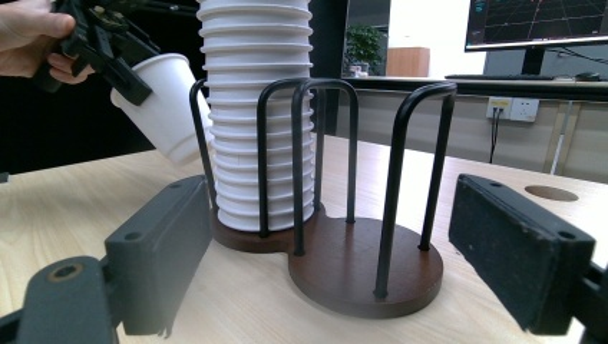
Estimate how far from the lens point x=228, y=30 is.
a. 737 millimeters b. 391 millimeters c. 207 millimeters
c
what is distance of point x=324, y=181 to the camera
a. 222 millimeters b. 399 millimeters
b
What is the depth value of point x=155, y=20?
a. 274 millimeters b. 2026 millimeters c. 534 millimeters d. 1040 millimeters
d
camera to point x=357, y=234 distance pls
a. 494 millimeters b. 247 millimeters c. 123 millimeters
b
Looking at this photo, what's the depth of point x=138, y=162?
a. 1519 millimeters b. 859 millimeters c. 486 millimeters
c
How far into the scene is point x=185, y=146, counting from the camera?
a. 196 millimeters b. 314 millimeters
b
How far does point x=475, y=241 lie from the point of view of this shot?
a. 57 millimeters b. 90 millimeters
b
